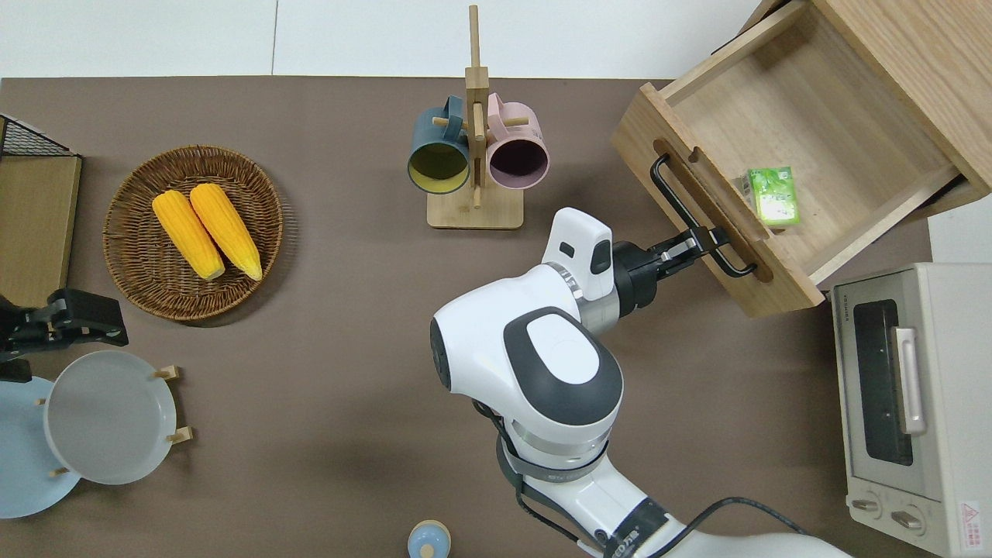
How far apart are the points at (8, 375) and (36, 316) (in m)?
0.113
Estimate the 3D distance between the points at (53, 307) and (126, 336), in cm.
9.0
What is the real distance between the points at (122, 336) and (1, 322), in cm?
11.4
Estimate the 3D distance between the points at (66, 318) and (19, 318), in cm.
2.9
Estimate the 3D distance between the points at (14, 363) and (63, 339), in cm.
9.7
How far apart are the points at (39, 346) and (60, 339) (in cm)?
1.5
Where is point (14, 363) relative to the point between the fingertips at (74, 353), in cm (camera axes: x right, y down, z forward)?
-4.1, 0.7, -2.0
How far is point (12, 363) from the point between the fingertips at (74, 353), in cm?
4.6
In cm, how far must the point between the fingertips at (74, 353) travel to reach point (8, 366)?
4.8
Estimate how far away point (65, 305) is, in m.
0.428
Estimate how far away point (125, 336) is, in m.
0.512
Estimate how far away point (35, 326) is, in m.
0.425
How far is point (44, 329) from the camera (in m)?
0.433
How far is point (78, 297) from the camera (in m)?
0.442
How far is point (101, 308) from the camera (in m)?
0.473
